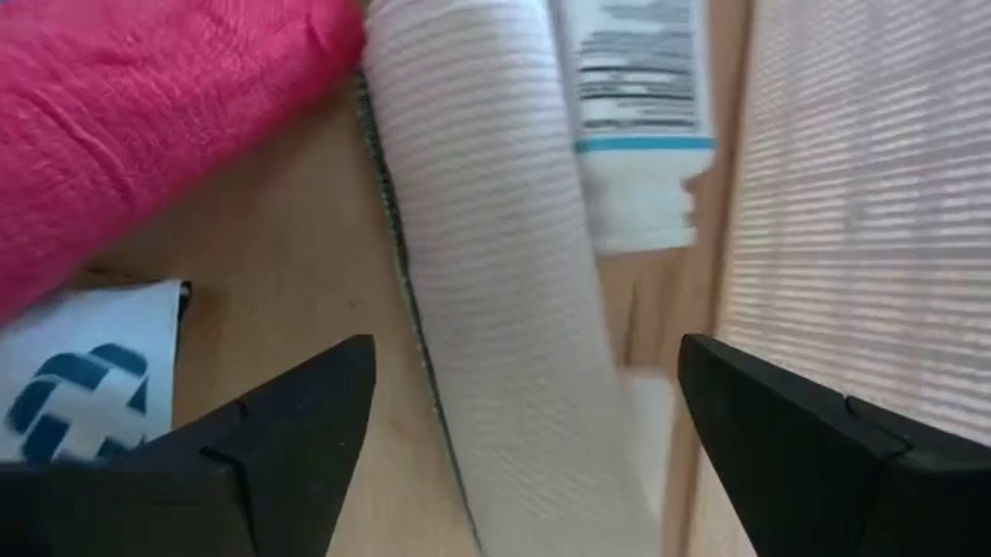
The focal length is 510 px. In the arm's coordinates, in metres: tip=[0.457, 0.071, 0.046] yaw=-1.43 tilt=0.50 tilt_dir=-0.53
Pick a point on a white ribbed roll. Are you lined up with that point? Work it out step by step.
White ribbed roll: pixel (496, 263)
Spot straight below the gripper: (509, 352)
Offset right in the picture ≈ -0.005 m
Offset up in the picture ≈ 0.023 m
Picture right, in the arm's axes = (cos(yaw), sin(yaw)) = (cos(-1.43), sin(-1.43)) = (0.140, -0.990)
Picture up, in the arm's axes = (-sin(yaw), cos(yaw)) = (0.990, 0.140)
Move = offset right · picture right + offset up · picture up = -0.005 · (0.140, -0.990) + 0.023 · (0.990, 0.140) = (0.022, 0.008) m
Goal = tip + move = (0.457, 0.071) + (0.022, 0.008) = (0.479, 0.079) m
Distance to move = √(0.022² + 0.008²) = 0.023 m
Lined up (within 0.02 m)? 0.023 ≥ 0.02, so no
